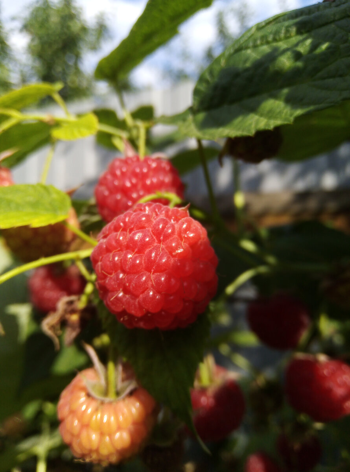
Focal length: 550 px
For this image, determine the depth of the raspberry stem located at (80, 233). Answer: Estimated at 0.092 m.
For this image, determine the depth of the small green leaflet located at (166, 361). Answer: Estimated at 0.081 m.
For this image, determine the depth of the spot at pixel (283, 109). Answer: Estimated at 0.084 m.
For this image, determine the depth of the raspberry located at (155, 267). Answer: Estimated at 0.080 m.
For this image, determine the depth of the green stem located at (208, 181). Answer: Estimated at 0.106 m.
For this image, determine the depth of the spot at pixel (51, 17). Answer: Estimated at 0.127 m.
